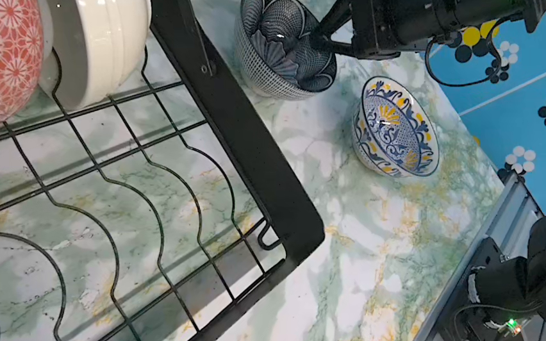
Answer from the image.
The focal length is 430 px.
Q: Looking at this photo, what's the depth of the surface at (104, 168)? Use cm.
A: The depth is 31.1 centimetres.
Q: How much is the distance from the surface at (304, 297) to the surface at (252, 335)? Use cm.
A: Looks like 6.6 centimetres.
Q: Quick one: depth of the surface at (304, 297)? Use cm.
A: 37.5 centimetres or so.
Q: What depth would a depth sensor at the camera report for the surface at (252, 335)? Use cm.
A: Estimated at 32.8 centimetres.
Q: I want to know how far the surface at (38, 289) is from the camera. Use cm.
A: Close to 25.4 centimetres.
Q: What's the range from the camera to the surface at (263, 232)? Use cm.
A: Roughly 36.0 centimetres from the viewpoint.
